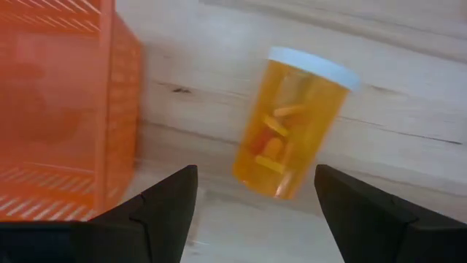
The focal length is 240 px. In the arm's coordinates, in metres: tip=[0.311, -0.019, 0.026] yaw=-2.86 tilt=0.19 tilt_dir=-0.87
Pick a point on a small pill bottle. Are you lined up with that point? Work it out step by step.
Small pill bottle: pixel (295, 124)
Going straight down, the gripper lands at: (256, 156)
Gap right in the picture ≈ 0.022 m
Gap up in the picture ≈ 0.019 m
Picture right, in the arm's axes = (cos(yaw), sin(yaw)) = (cos(-2.86), sin(-2.86)) = (-0.961, -0.278)
Picture up, in the arm's axes = (-sin(yaw), cos(yaw)) = (0.278, -0.961)
Move = gap right × picture right + gap up × picture up = 0.022 × (-0.961, -0.278) + 0.019 × (0.278, -0.961) = (-0.016, -0.024) m
Target = tip + move = (0.311, -0.019) + (-0.016, -0.024) = (0.295, -0.043) m
Distance to move = √((-0.016)² + (-0.024)²) = 0.029 m
Lined up (within 0.02 m)? 0.029 ≥ 0.02, so no
